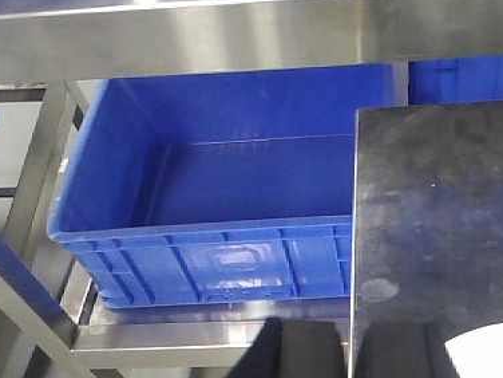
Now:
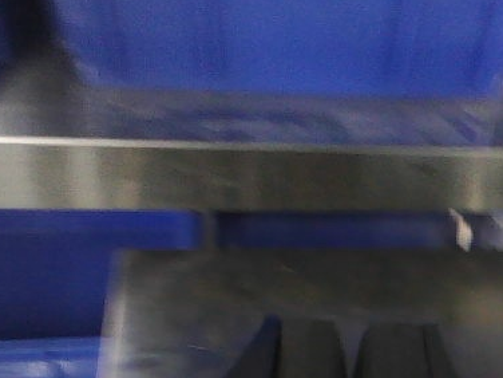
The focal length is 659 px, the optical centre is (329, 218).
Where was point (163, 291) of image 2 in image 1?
[398, 140]
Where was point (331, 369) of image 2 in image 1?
on the gripper
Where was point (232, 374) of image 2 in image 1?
on the gripper
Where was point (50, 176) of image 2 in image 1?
[299, 32]
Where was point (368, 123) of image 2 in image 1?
out of view
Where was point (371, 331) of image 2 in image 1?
on the gripper
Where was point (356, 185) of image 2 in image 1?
out of view
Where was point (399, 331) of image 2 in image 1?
on the gripper
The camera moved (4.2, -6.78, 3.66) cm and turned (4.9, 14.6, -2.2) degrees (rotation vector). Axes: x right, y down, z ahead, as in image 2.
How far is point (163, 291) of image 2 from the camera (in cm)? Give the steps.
Same point in image 1: (398, 140)
Lens distortion: small
Without the rotation = (398, 140) rotated by (-4.9, -14.6, 2.2) degrees = (231, 196)
Parallax in y = 196 - 291 = -95 px
Pixels from centre = 196 - 218 = -22 px
Depth = (focal length · move down - pixels from centre · move ahead) / parallax = (659 · (-6.78) - (-22) · 3.66) / (-95) = (-4468.02 - (-80.52)) / (-95) = -4387.5 / (-95) = 46.2 cm
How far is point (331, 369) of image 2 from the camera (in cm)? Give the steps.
Same point in image 1: it moves with the camera, so can't triangulate
Depth ≈ 10.4 cm
